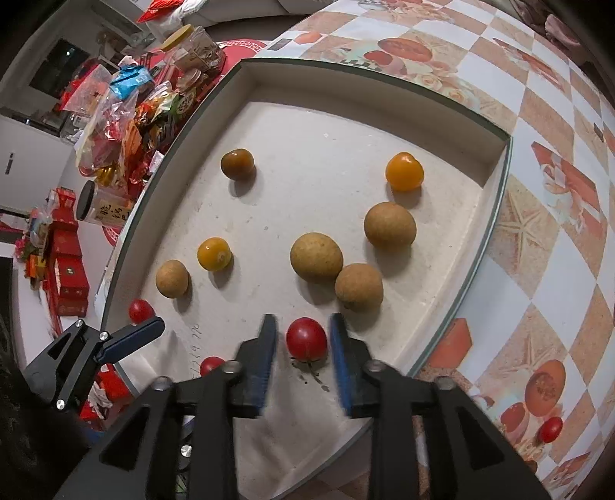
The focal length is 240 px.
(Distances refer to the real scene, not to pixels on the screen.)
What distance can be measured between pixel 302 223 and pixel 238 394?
10.0 cm

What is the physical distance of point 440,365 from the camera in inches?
4.30

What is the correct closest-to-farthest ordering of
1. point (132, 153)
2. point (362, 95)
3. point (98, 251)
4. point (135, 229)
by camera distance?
1. point (362, 95)
2. point (135, 229)
3. point (132, 153)
4. point (98, 251)

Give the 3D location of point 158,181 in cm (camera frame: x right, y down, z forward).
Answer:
(-11.2, -6.3, 15.1)

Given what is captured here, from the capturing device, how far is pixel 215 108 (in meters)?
0.155

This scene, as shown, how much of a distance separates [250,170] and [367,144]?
0.268 ft

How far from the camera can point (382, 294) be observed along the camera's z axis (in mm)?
106

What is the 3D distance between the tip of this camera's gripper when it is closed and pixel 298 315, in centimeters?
0.8

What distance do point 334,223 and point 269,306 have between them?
6.2 centimetres

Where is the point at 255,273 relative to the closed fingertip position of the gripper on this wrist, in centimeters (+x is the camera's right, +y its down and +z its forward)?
(-3.0, -3.0, 1.5)

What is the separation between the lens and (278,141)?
15.3cm

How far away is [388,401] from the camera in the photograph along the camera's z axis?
6.1 cm

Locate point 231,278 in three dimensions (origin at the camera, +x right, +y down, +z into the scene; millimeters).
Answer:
(-46, 10, 150)

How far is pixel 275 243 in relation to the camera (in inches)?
5.63

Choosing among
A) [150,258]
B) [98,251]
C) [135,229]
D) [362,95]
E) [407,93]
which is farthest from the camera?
[98,251]

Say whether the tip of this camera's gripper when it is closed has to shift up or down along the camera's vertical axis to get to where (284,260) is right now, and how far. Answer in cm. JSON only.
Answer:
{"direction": "up", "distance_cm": 3.8}

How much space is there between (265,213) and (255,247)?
2.3 centimetres

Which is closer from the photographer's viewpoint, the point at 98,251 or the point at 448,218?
the point at 448,218

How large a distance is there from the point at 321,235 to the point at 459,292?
0.070 meters

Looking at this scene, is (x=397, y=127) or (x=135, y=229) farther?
(x=135, y=229)

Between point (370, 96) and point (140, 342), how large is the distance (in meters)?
0.230

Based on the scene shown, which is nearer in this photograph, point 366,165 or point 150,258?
point 366,165

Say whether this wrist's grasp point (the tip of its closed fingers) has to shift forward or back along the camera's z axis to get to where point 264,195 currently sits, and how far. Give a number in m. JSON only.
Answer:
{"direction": "forward", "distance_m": 0.021}

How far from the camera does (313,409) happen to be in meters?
0.125

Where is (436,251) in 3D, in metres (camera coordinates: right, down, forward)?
(0.074, -0.006, 0.116)

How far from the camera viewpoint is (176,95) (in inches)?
14.85

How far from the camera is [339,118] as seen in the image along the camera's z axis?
0.462 ft
